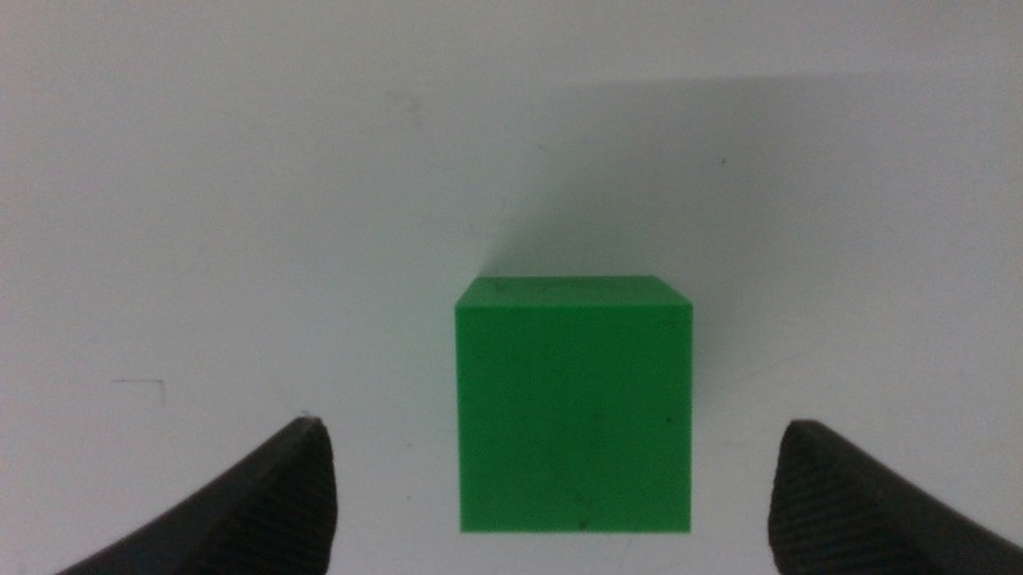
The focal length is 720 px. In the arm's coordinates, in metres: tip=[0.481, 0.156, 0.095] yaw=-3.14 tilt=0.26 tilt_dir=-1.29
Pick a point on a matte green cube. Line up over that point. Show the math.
Matte green cube: pixel (573, 342)
Going straight down, the gripper lands at: (555, 420)
Gap right in the image ≈ 0.004 m
Gap up in the image ≈ 0.016 m
Image right, in the arm's axes = (cos(yaw), sin(yaw)) = (cos(-3.14), sin(-3.14)) = (-1.000, -0.002)
Image up, in the arm's axes = (-sin(yaw), cos(yaw)) = (0.002, -1.000)
Move = gap right * image right + gap up * image up = 0.004 * (-1.000, -0.002) + 0.016 * (0.002, -1.000) = (-0.004, -0.016) m
Target = tip + move = (0.481, 0.156) + (-0.004, -0.016) = (0.477, 0.140) m
Distance to move = sqrt((-0.004)^2 + (-0.016)^2) = 0.016 m
Lined up to begin with (within 0.02 m)? 0.016 < 0.02, so yes
